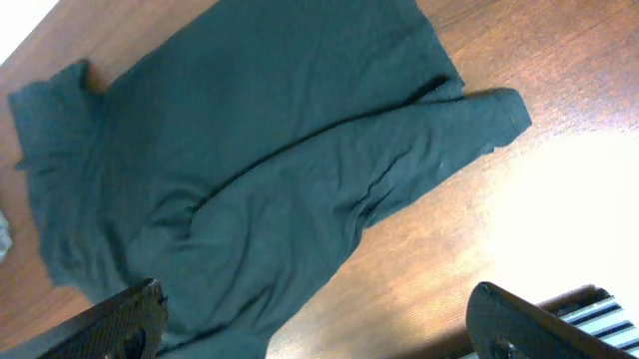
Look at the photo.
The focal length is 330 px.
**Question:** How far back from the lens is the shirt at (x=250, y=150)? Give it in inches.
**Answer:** Approximately 17.6 in.

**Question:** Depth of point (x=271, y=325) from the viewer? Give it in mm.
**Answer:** Somewhere near 442 mm.

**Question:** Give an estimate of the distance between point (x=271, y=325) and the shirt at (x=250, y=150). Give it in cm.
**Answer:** It comes to 24.3 cm.

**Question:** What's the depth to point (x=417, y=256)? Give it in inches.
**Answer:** That's 15.5 in.

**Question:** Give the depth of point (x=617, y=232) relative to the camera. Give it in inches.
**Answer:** It's about 13.2 in away.

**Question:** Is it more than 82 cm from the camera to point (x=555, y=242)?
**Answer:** no

